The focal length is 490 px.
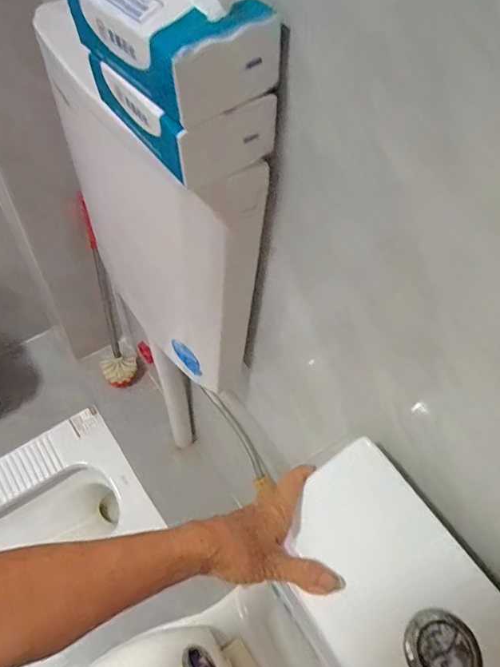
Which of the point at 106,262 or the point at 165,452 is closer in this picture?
the point at 106,262

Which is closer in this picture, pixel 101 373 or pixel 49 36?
pixel 49 36

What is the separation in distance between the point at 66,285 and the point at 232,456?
66.1cm

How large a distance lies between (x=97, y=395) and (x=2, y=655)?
1057 millimetres

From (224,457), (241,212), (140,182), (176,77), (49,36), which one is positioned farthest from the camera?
(224,457)

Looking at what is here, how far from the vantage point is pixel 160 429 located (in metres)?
1.277

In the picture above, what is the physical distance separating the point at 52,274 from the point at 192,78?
1.101m

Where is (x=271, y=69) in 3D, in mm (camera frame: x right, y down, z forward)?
(16, -197, 364)

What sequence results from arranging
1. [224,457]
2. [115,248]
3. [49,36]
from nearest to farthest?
[49,36], [115,248], [224,457]

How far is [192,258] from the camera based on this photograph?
1.086 m

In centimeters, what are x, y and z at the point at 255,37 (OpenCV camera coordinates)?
(0.4, -20.6, 34.1)

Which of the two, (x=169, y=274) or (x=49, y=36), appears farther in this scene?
(x=169, y=274)

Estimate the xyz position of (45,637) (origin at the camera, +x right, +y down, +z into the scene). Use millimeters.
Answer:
(-121, 179, 284)

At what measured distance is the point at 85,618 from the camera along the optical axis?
0.301 meters

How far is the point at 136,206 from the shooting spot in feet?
3.073

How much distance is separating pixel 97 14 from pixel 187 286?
2.606 feet

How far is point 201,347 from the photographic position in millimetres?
1271

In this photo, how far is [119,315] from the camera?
4.253ft

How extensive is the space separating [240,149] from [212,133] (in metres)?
0.032

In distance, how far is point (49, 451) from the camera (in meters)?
1.224

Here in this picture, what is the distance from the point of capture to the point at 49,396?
1302mm

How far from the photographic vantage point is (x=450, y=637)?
37.1cm

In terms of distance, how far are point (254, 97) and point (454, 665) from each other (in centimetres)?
44.9
